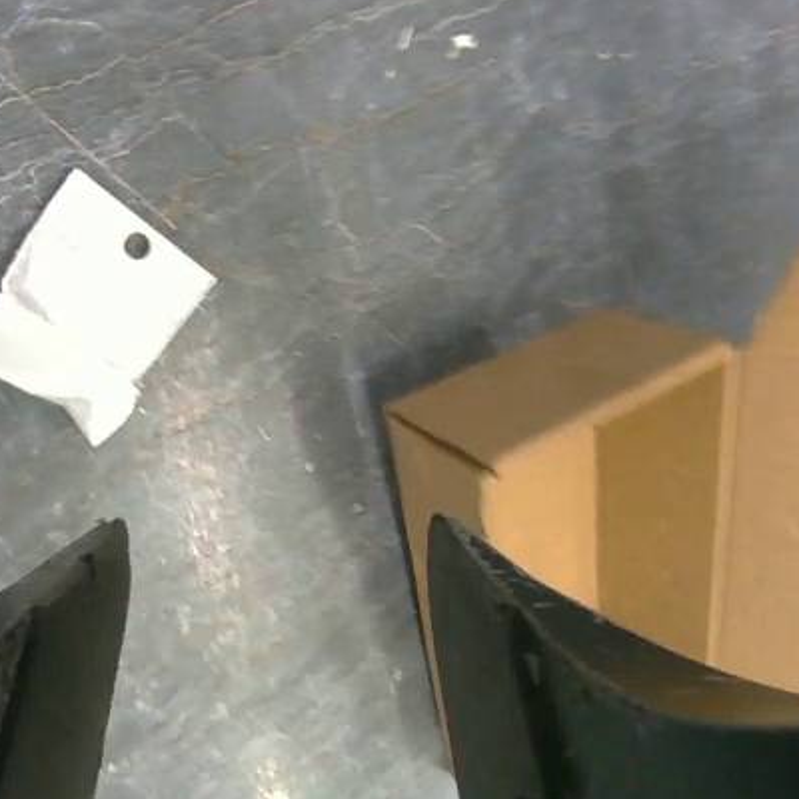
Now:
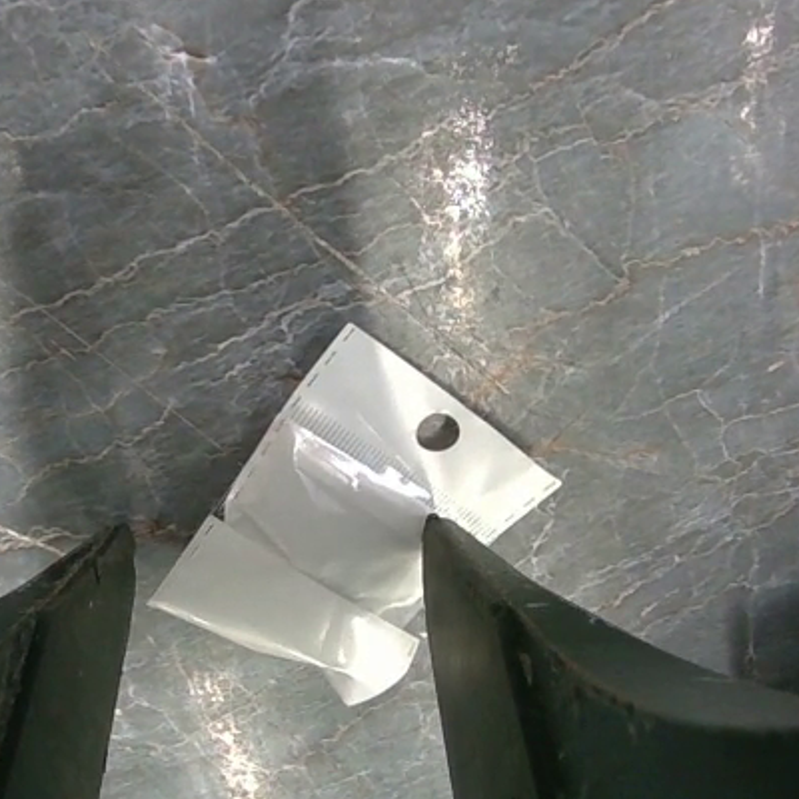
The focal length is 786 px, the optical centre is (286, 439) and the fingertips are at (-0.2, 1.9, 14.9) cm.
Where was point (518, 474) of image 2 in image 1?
[190, 274]
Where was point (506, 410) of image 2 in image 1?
[175, 238]
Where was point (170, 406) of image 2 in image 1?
out of view
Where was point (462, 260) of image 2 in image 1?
[137, 141]
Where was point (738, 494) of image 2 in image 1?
[325, 308]
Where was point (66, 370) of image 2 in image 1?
out of view
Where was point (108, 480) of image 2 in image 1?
out of view
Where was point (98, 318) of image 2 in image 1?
out of view
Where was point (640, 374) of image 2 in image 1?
[251, 221]
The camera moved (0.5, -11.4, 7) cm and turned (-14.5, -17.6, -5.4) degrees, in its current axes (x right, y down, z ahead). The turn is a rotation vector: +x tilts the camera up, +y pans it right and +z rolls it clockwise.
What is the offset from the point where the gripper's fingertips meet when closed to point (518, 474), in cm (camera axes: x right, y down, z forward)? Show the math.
Same point in image 1: (190, 274)
Lens distortion: small
Without the rotation = (190, 274) rotated by (14.5, 17.6, 5.4) degrees = (465, 47)
Disparity in y = 47 − 474 = -427 px
Pixels from centre = 47 − 439 = -392 px
Depth = (focal length × move down − pixels from centre × move ahead) / disparity = (786 × (-11.4) − (-392) × 7) / (-427) = (-8960.4 − (-2744)) / (-427) = -6216.4 / (-427) = 14.6 cm
Right of the camera = (x − centre x) × depth / focal length = (518 − 286) × 14.6 / 786 = 4.3 cm
Down from the camera = (y − centre y) × depth / focal length = (474 − 439) × 14.6 / 786 = 0.7 cm
From the fingertips = (right, down, depth) − fingertips = (4.3, 0.7, 14.6) − (-0.2, 1.9, 14.9) = (4.5, -1.2, -0.3) cm
Would closing now pinch that exact spot? maybe
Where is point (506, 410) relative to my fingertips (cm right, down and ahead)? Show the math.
Same point in image 1: (175, 238)
Lens distortion: small
Without the rotation = (175, 238) rotated by (14.5, 17.6, 5.4) degrees = (453, 3)
Disparity in y = 3 − 410 = -407 px
Pixels from centre = 3 − 439 = -436 px
Depth = (focal length × move down − pixels from centre × move ahead) / disparity = (786 × (-11.4) − (-436) × 7) / (-407) = (-8960.4 − (-3052)) / (-407) = -5908.4 / (-407) = 14.5 cm
Right of the camera = (x − centre x) × depth / focal length = (506 − 286) × 14.5 / 786 = 4.1 cm
Down from the camera = (y − centre y) × depth / focal length = (410 − 439) × 14.5 / 786 = -0.5 cm
From the fingertips = (right, down, depth) − fingertips = (4.1, -0.5, 14.5) − (-0.2, 1.9, 14.9) = (4.3, -2.4, -0.4) cm
Would closing now pinch that exact spot? no
